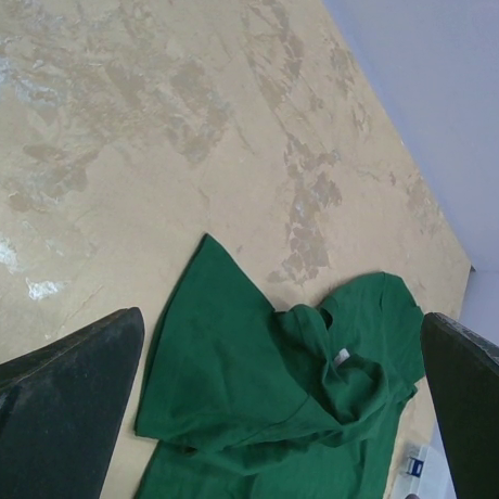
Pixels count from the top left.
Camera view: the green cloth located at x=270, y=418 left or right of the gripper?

Left.

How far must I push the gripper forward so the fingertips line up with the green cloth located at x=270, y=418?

About 3.1 in.

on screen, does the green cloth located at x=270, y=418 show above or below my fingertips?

Below.

